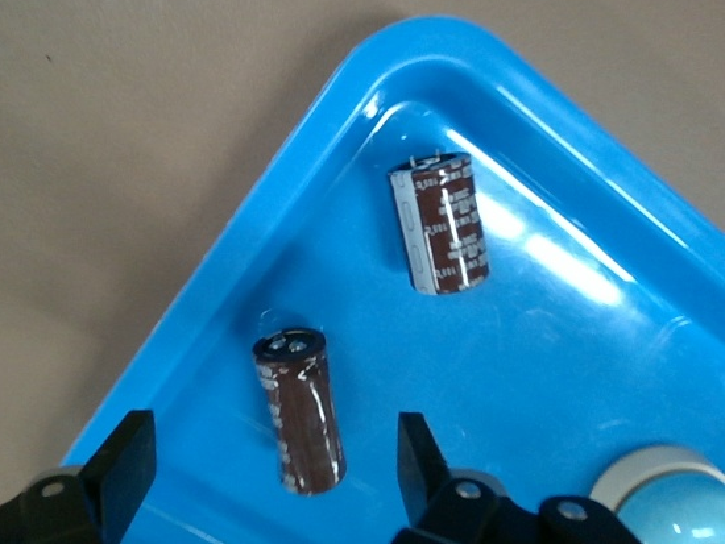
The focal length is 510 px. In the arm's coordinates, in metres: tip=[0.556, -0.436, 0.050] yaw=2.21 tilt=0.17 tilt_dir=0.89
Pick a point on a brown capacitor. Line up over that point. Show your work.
Brown capacitor: pixel (290, 357)
Where the gripper would land: (276, 399)
Offset right in the picture: about 0.006 m
Offset up in the picture: about 0.016 m
Picture right, in the arm's axes = (cos(yaw), sin(yaw)) = (cos(2.21), sin(2.21)) = (-0.597, 0.803)
Picture up, in the arm's axes = (-sin(yaw), cos(yaw)) = (-0.803, -0.597)
Move = offset right * picture right + offset up * picture up = 0.006 * (-0.597, 0.803) + 0.016 * (-0.803, -0.597) = (-0.016, -0.005) m
New position = tip + move = (0.556, -0.436) + (-0.016, -0.005) = (0.540, -0.441) m
Distance to move = sqrt((-0.016)^2 + (-0.005)^2) = 0.017 m
Already lined up (within 0.02 m)? 0.017 < 0.02, so yes
